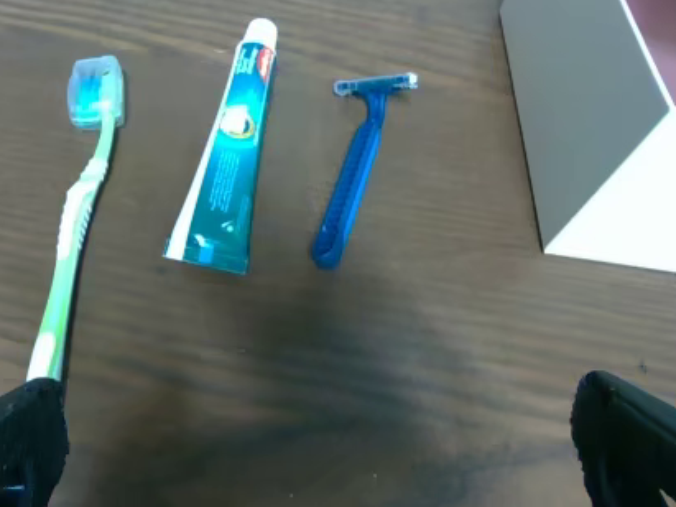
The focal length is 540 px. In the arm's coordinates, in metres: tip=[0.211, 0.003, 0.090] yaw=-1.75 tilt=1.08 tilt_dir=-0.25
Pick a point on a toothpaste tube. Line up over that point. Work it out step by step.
Toothpaste tube: pixel (209, 239)
Where the gripper would land: (264, 493)
Offset right in the picture ≈ -0.028 m
Offset up in the picture ≈ 0.092 m
Picture right, in the arm's axes = (cos(yaw), sin(yaw)) = (cos(-1.75), sin(-1.75)) = (-0.178, -0.984)
Picture up, in the arm's axes = (-sin(yaw), cos(yaw)) = (0.984, -0.178)
Move = offset right · picture right + offset up · picture up = -0.028 · (-0.178, -0.984) + 0.092 · (0.984, -0.178) = (0.096, 0.011) m
Target = tip + move = (0.211, 0.003) + (0.096, 0.011) = (0.307, 0.014) m
Distance to move = √(0.096² + 0.011²) = 0.097 m
Lined up before the move (within 0.02 m)? 0.097 ≥ 0.02, so no
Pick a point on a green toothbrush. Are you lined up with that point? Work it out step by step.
Green toothbrush: pixel (96, 83)
Where the gripper would land: (264, 493)
Offset right in the picture ≈ -0.091 m
Offset up in the picture ≈ 0.173 m
Picture right, in the arm's axes = (cos(yaw), sin(yaw)) = (cos(-1.75), sin(-1.75)) = (-0.178, -0.984)
Picture up, in the arm's axes = (-sin(yaw), cos(yaw)) = (0.984, -0.178)
Move = offset right · picture right + offset up · picture up = -0.091 · (-0.178, -0.984) + 0.173 · (0.984, -0.178) = (0.186, 0.059) m
Target = tip + move = (0.211, 0.003) + (0.186, 0.059) = (0.397, 0.062) m
Distance to move = √(0.186² + 0.059²) = 0.195 m
Lined up (within 0.02 m)? 0.195 ≥ 0.02, so no
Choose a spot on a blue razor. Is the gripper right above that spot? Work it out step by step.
Blue razor: pixel (374, 89)
Where the gripper would land: (264, 493)
Offset right in the picture ≈ 0.047 m
Offset up in the picture ≈ 0.194 m
Picture right, in the arm's axes = (cos(yaw), sin(yaw)) = (cos(-1.75), sin(-1.75)) = (-0.178, -0.984)
Picture up, in the arm's axes = (-sin(yaw), cos(yaw)) = (0.984, -0.178)
Move = offset right · picture right + offset up · picture up = 0.047 · (-0.178, -0.984) + 0.194 · (0.984, -0.178) = (0.183, -0.081) m
Target = tip + move = (0.211, 0.003) + (0.183, -0.081) = (0.394, -0.078) m
Distance to move = √(0.183² + (-0.081)²) = 0.200 m
Lined up (within 0.02 m)? 0.200 ≥ 0.02, so no
